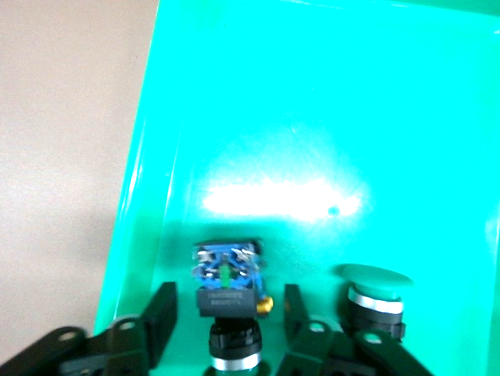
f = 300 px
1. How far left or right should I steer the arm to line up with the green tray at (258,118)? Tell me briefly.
It comes to 0.015 metres right.
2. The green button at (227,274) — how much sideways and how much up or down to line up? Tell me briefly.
Go 0.002 metres left and 0.018 metres up.
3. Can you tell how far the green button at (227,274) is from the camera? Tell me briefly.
The green button at (227,274) sits about 0.153 metres away.
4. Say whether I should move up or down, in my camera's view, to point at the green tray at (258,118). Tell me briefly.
Shift up.
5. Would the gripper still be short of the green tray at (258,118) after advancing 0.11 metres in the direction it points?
No
